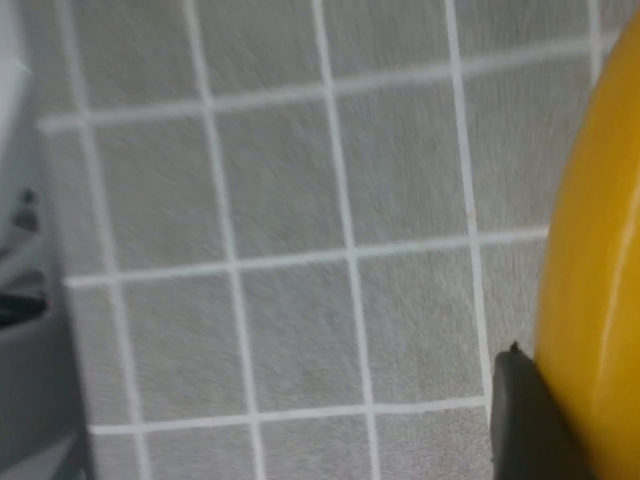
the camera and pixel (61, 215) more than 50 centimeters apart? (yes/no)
no

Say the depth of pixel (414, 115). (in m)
about 0.208 meters

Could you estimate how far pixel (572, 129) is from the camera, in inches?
about 7.8 inches

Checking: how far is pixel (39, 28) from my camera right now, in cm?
about 24.1 centimeters

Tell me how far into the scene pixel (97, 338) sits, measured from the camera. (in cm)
about 23.3 centimeters

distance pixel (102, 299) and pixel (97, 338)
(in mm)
about 14 millimeters

